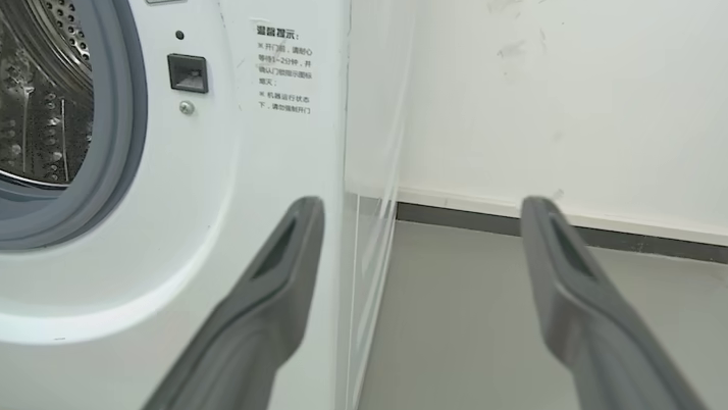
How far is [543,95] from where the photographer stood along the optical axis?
85.7cm

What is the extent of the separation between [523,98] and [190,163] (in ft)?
2.218

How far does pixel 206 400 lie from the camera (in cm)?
7.2

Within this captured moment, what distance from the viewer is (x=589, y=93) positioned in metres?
0.837

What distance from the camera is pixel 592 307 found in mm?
79

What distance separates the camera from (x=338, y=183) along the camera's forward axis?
0.312m

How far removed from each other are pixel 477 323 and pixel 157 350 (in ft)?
1.697

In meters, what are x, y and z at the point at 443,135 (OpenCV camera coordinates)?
(0.150, -0.132, 0.935)

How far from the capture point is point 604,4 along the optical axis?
765mm

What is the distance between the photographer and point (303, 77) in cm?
27.8

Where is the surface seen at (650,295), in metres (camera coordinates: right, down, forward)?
(0.511, 0.162, 0.856)

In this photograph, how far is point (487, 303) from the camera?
83.7 centimetres

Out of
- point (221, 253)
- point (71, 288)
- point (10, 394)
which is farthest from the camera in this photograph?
point (10, 394)

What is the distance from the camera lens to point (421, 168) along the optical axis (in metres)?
0.980

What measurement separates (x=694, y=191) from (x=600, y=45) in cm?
34.0

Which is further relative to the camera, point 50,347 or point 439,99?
point 439,99

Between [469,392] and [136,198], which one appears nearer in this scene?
[136,198]

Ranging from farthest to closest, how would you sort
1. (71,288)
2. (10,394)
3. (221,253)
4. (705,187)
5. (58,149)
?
1. (705,187)
2. (58,149)
3. (10,394)
4. (71,288)
5. (221,253)

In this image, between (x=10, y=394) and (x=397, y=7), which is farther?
(x=10, y=394)

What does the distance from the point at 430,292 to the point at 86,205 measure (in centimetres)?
59.0

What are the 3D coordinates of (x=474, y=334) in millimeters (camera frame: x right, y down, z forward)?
(174, 202, 782)

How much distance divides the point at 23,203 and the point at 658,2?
872 mm

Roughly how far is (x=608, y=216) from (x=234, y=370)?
3.257 feet
